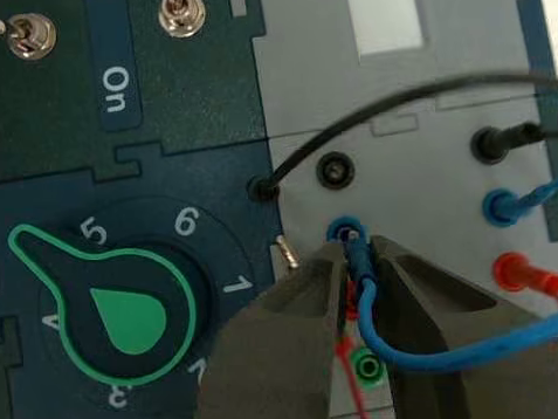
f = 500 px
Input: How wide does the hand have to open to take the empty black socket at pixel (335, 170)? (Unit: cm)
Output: 1.3 cm
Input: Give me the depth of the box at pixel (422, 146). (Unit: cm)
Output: 17.8 cm
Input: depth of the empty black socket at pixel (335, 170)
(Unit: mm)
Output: 175 mm
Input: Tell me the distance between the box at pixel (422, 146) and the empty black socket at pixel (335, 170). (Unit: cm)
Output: 3.3 cm
